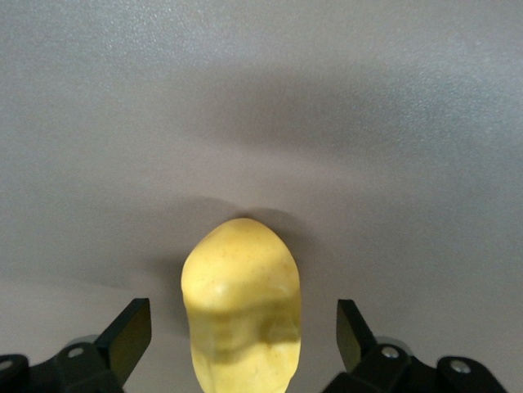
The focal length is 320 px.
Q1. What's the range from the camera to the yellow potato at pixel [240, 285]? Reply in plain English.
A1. Its depth is about 4.8 inches.

